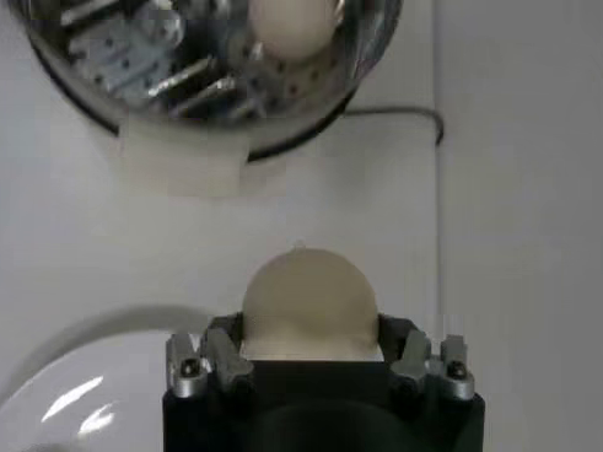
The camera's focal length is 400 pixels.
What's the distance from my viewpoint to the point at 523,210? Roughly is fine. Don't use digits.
Sixty-one centimetres.
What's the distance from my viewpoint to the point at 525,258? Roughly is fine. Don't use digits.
Fifty-nine centimetres.
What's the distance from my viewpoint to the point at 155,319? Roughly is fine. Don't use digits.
Forty-four centimetres.
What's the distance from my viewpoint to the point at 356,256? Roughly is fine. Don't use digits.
Fifty-two centimetres.
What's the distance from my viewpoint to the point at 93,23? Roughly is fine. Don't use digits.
Thirty-four centimetres.
